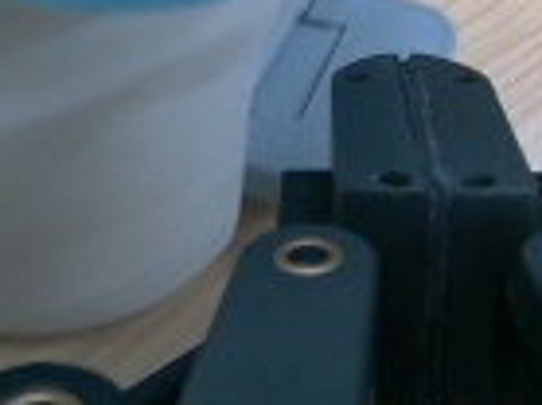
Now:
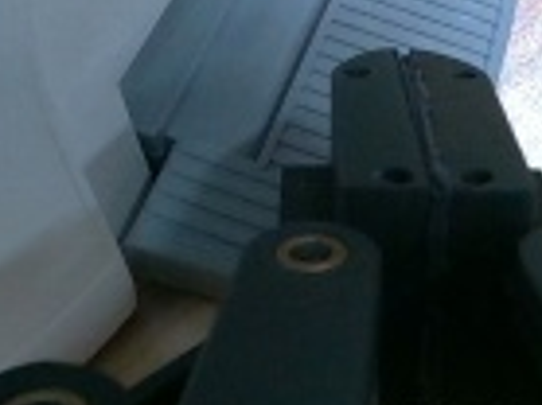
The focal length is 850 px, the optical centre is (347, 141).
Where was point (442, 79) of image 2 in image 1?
on the gripper
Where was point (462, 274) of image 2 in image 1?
on the gripper
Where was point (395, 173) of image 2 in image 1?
on the gripper
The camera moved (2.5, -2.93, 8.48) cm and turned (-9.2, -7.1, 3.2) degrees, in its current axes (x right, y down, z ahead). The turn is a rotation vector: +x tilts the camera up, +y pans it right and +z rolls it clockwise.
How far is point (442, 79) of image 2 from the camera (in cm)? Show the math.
Match in image 1: it moves with the camera, so can't triangulate
Depth ≈ 10.1 cm
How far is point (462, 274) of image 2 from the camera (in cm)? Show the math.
Match in image 1: it moves with the camera, so can't triangulate
Depth ≈ 8.2 cm
